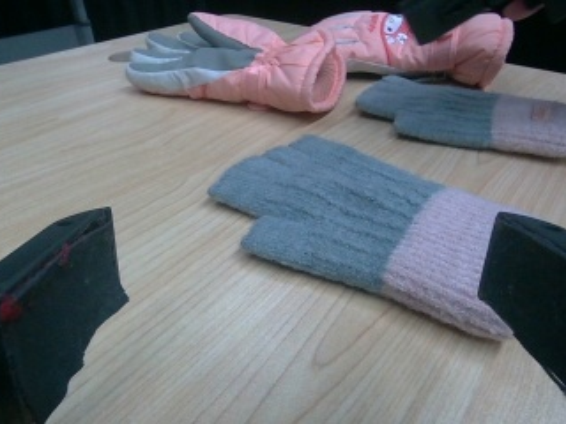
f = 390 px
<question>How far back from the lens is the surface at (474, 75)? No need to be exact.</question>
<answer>Approximately 35 cm.</answer>
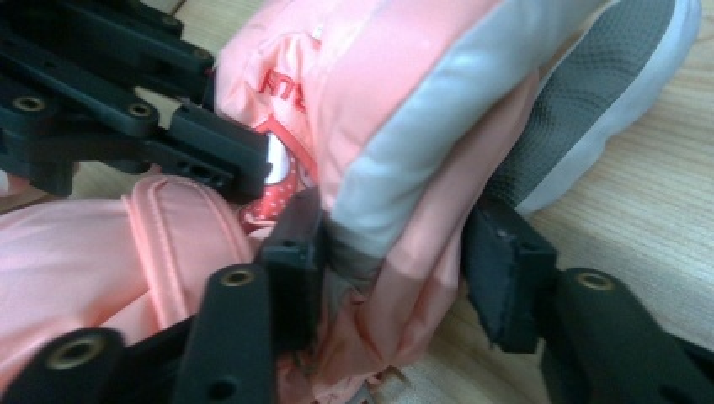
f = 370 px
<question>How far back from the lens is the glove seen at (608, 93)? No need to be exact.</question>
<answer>Approximately 10 cm.</answer>
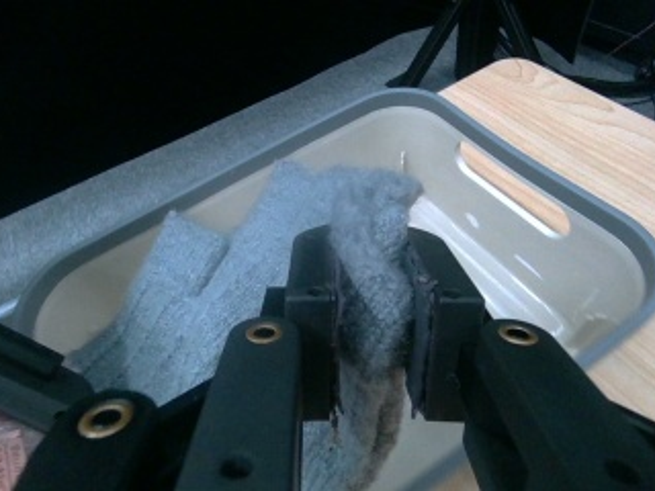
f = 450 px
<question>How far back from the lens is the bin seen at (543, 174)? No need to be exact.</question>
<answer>Approximately 22 cm.</answer>
